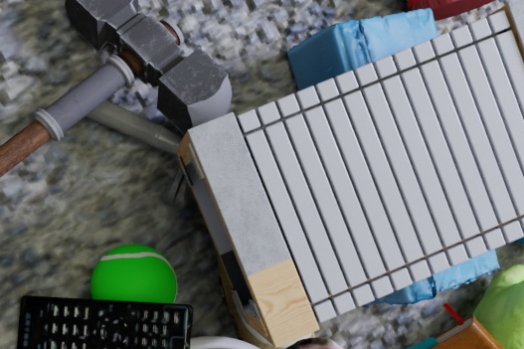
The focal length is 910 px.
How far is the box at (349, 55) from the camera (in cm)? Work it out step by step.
Edges: (354, 20), (430, 299)
Real size parallel to the image plane ≈ 24.3 cm
Apparent size = √((430 − 354)² + (299 − 20)²) = 289 px
Depth = focal length × real size ÷ apparent size = 910 × 24.3 ÷ 289 = 76.5 cm
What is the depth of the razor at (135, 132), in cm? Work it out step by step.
Edges: (93, 107), (186, 203)
Real size parallel to the image plane ≈ 10.3 cm
Apparent size = √((186 − 93)² + (203 − 107)²) = 134 px
Depth = focal length × real size ÷ apparent size = 910 × 10.3 ÷ 134 = 69.9 cm
